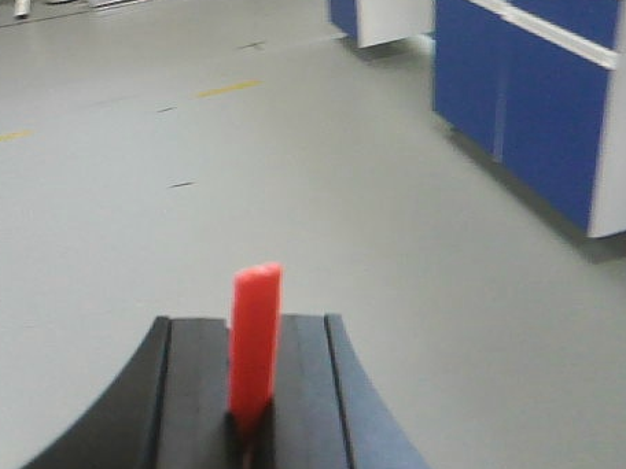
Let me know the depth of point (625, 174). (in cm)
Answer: Estimated at 156.9 centimeters.
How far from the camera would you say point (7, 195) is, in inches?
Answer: 85.3 inches from the camera.
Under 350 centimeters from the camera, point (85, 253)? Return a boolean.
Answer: true
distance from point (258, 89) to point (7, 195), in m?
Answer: Best guess: 1.056 meters.
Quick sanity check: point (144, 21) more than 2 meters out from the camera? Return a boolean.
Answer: true
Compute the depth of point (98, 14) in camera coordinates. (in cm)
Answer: Approximately 374.0 centimeters.
